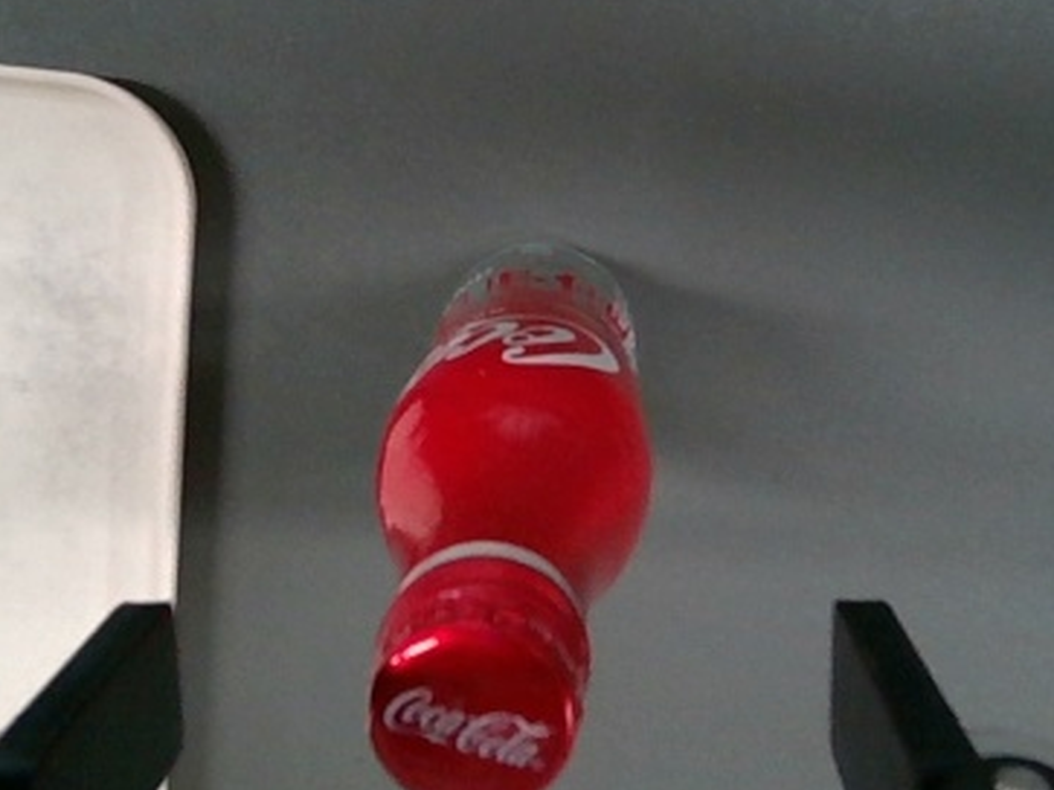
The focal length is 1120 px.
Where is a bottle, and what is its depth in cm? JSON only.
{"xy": [512, 466], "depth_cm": 17.1}
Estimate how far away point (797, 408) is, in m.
0.315
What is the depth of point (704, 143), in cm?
30.3
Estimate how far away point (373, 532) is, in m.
0.319
